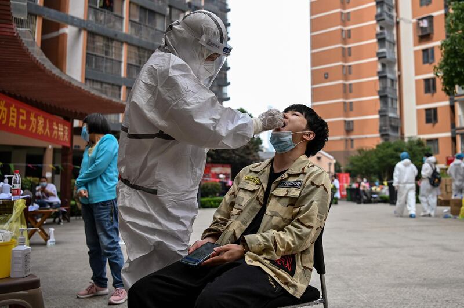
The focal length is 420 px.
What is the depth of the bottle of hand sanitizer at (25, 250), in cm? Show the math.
Endpoints: (27, 228), (18, 278)
Real size ≈ 30.2 cm
Size in pixels = √((27 - 18)² + (278 - 228)²) = 51 px
Depth = focal length · real size / size in pixels = 420 · 30.2 / 51 = 248.7 cm
